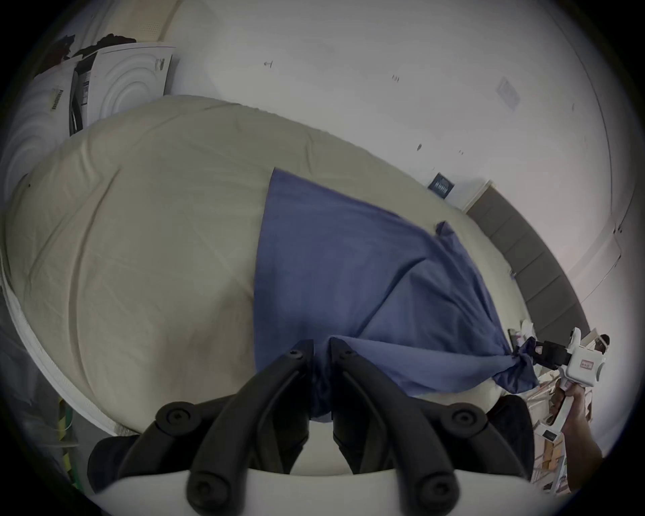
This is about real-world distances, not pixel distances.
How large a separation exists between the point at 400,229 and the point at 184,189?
38.3 cm

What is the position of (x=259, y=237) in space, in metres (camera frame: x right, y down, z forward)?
(-0.075, -0.026, 0.218)

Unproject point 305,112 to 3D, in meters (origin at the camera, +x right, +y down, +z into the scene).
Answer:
(-0.095, -0.794, 0.835)

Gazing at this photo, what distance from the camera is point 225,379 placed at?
0.387ft

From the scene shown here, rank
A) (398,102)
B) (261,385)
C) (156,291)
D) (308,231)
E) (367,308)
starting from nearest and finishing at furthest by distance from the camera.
(261,385) < (156,291) < (367,308) < (308,231) < (398,102)

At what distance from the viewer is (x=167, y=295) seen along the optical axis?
13.4 cm

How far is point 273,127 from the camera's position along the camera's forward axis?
21.74 inches

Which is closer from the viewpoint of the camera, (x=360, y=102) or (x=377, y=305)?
(x=377, y=305)

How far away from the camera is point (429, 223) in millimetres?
516

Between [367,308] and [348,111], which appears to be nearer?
[367,308]

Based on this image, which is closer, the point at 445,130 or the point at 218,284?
the point at 218,284

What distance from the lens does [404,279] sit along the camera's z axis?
0.275 metres

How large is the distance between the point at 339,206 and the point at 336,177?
0.467 ft

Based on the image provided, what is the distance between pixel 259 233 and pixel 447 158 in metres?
1.299

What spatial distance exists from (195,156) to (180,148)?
58 mm

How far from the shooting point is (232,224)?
216 millimetres

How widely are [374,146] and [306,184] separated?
2.882 ft

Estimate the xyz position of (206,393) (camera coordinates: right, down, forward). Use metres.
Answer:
(-0.089, 0.102, 0.103)

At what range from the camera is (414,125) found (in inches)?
32.99

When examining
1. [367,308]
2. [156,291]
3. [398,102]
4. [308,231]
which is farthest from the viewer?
[398,102]

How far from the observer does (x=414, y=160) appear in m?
0.998

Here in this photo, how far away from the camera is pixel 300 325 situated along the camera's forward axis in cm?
16.9

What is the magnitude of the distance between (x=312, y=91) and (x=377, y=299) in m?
1.074
